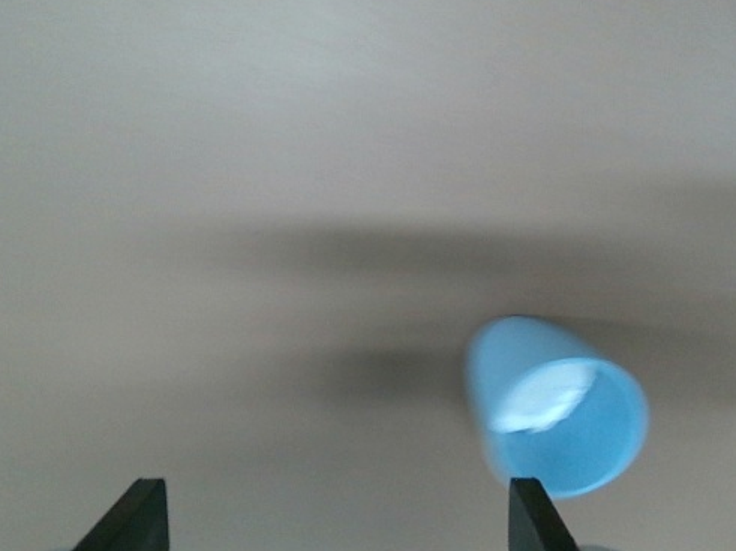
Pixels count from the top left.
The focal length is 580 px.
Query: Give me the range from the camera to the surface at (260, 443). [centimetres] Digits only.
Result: 40.0
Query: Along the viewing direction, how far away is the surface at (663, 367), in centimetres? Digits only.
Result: 39.6
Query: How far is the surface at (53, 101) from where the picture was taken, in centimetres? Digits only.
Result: 33.8
